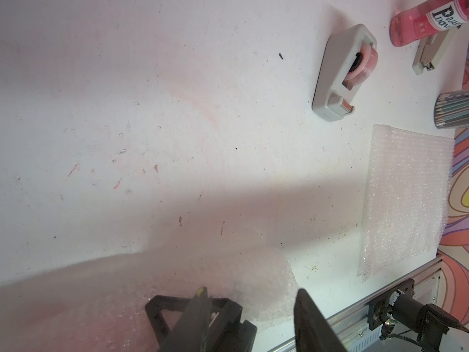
**Looking through the gripper camera, what's the vertical distance between the gripper's aim line and the tape roll? No need to be exact.**
Up by 83 mm.

**Find the depth of the tape roll. No need to be exact.**
Around 289 mm.

**does the tool need to go right to center on the tape roll
True or false?**
True.

